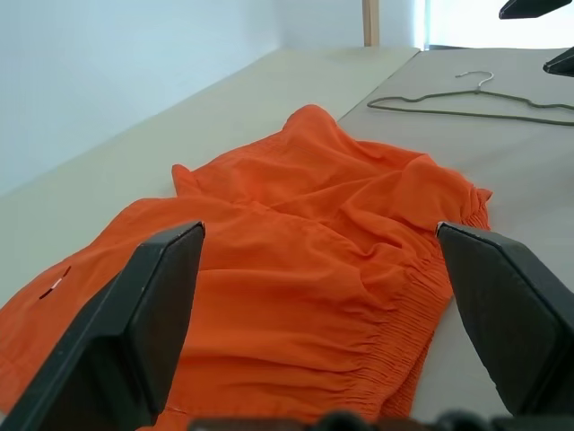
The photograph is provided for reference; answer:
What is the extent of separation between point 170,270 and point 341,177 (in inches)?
13.69

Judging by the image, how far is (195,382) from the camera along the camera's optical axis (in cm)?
24.4

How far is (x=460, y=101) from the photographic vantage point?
21.22 inches

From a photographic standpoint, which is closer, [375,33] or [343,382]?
[343,382]

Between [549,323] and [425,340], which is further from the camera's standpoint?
[425,340]

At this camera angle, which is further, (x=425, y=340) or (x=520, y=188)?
(x=520, y=188)

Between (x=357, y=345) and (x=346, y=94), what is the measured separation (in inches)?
19.84

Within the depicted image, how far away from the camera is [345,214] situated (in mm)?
352

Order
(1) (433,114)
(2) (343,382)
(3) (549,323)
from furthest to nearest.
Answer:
(1) (433,114) > (2) (343,382) > (3) (549,323)

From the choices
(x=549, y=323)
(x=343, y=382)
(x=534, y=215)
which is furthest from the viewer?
(x=534, y=215)

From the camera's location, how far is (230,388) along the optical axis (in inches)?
9.39

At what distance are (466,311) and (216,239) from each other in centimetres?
26.5

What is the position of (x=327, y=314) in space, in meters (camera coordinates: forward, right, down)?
(0.265, 0.031, 0.075)

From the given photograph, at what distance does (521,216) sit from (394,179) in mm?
122

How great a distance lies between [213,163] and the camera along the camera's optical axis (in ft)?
1.548

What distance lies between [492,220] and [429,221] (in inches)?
2.75

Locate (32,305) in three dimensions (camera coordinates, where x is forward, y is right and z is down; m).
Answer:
(0.301, -0.219, 0.078)

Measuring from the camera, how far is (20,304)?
1.016ft

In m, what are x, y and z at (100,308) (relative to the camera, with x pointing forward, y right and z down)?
(0.064, -0.034, 0.017)

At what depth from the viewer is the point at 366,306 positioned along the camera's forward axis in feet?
0.852

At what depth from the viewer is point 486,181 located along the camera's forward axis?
0.378 m

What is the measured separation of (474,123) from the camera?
0.479 m

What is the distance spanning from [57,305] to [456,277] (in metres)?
0.317
